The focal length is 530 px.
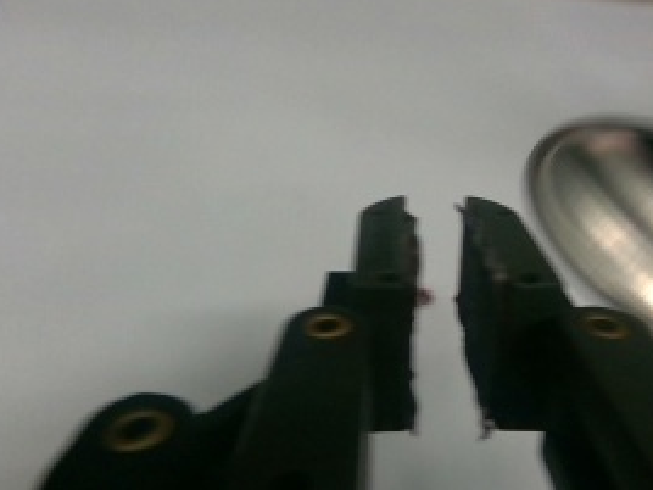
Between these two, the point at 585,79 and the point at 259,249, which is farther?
the point at 585,79

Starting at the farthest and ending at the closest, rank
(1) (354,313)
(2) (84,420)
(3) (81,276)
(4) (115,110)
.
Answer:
(4) (115,110)
(3) (81,276)
(2) (84,420)
(1) (354,313)

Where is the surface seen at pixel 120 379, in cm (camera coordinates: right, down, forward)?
(-5.1, 3.4, 14.1)

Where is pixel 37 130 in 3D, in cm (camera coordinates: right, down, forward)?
(-10.4, -4.2, 20.2)

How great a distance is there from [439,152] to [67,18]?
186mm

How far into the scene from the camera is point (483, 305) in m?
0.086

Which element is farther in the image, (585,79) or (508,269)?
(585,79)

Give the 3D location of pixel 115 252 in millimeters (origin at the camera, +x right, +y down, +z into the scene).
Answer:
(-63, 2, 168)

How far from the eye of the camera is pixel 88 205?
0.590ft

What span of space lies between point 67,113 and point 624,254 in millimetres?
216

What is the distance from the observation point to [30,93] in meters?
0.217

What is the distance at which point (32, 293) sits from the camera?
156mm

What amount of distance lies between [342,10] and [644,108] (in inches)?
6.98

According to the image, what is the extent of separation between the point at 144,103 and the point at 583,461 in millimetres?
208

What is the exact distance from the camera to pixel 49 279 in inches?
6.27

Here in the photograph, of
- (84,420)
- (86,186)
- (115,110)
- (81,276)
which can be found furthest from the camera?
(115,110)

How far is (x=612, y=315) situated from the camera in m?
0.070

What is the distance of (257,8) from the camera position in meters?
0.290

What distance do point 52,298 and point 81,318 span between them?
0.037 ft

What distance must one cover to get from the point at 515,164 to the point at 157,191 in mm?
143

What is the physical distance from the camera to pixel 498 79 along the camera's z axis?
0.881ft

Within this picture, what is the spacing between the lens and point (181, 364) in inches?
5.70
